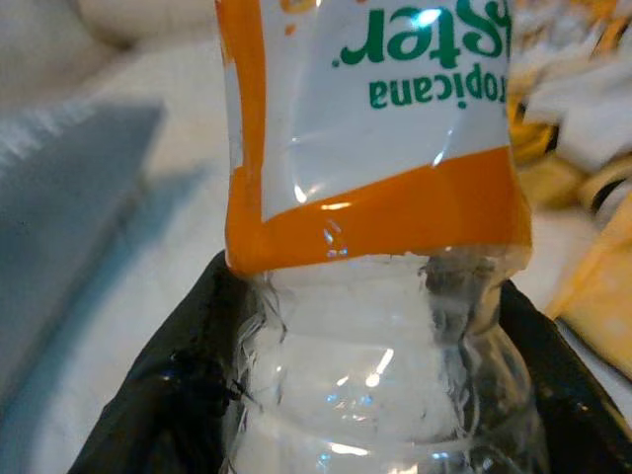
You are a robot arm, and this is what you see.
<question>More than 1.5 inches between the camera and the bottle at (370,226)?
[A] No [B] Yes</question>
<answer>B</answer>
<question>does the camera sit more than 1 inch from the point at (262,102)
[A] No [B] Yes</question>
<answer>B</answer>
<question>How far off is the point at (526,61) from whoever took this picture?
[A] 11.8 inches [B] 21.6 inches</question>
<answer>A</answer>
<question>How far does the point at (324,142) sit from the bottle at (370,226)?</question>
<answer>0.6 inches.</answer>
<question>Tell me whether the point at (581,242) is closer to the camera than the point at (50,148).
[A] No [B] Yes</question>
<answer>B</answer>
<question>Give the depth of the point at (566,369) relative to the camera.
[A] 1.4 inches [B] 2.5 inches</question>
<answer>B</answer>
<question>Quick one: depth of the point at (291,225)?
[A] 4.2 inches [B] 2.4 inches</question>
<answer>B</answer>
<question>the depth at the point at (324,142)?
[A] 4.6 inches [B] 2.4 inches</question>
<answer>B</answer>
